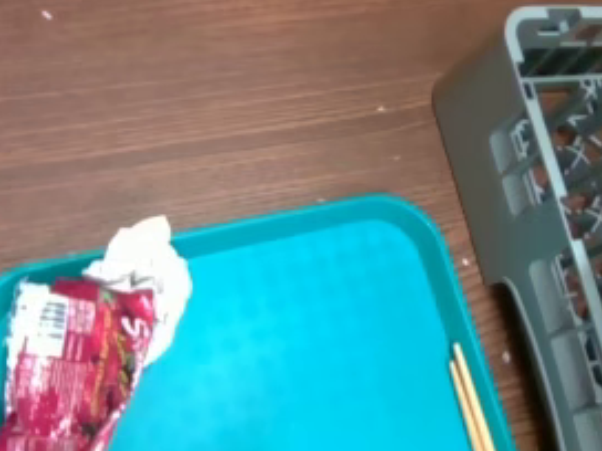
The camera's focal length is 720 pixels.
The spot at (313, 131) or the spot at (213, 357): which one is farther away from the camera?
The spot at (313, 131).
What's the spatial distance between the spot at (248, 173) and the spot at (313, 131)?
Around 0.059 metres.
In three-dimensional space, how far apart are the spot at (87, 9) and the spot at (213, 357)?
Around 0.245 metres.
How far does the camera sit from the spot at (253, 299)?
Around 0.475 metres.
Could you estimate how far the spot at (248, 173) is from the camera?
Around 0.506 metres.
